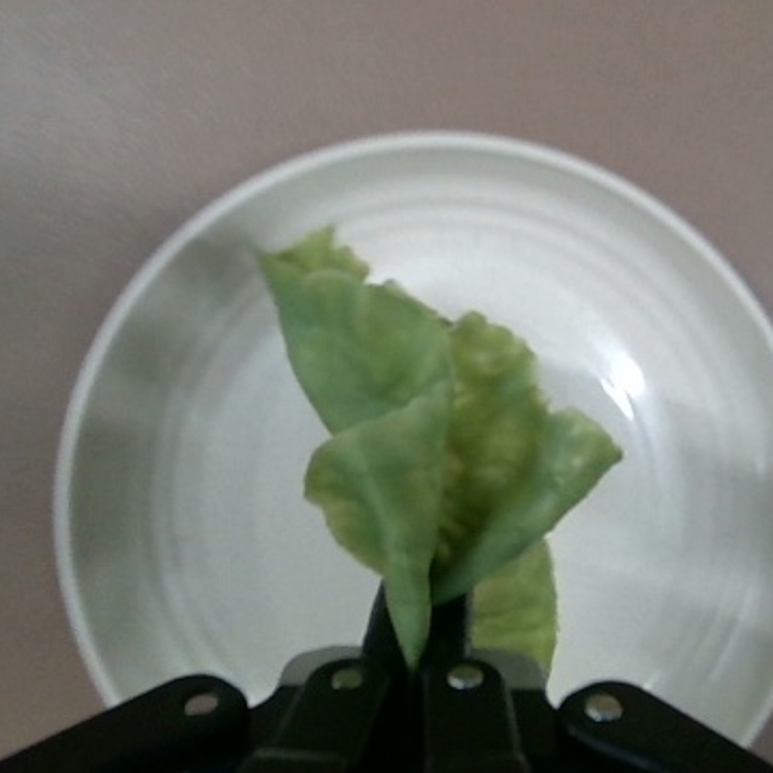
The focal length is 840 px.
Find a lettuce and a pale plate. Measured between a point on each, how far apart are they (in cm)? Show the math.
Lettuce: pixel (445, 469), depth ≈ 14.1 cm
Pale plate: pixel (198, 565), depth ≈ 22.9 cm
Offset in the image plane ≈ 8.3 cm
Depth offset = 22.9 - 14.1 = 8.8 cm
Distance = √(offset in the image plane² + depth offset²) = √(8.3² + 8.8²) = 12.1 cm
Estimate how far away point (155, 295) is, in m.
0.22
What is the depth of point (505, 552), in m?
0.14
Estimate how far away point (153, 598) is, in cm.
22.6
